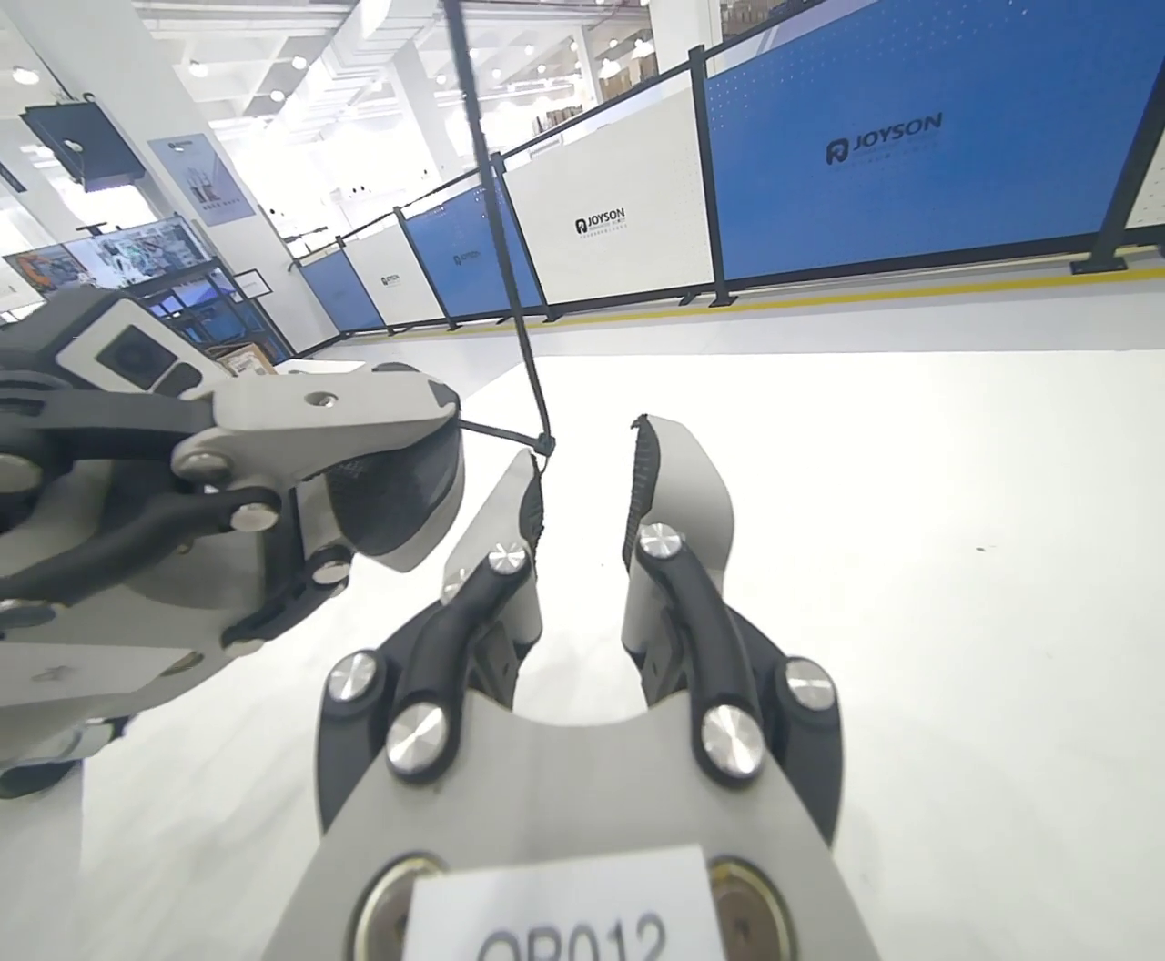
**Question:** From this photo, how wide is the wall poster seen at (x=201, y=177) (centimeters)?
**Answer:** 46.7 cm

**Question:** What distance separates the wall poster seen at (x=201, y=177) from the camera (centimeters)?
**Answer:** 378.5 cm

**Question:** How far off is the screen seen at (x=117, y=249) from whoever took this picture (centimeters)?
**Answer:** 348.3 cm

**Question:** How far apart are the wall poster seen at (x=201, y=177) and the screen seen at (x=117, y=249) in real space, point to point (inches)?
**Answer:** 38.9 in

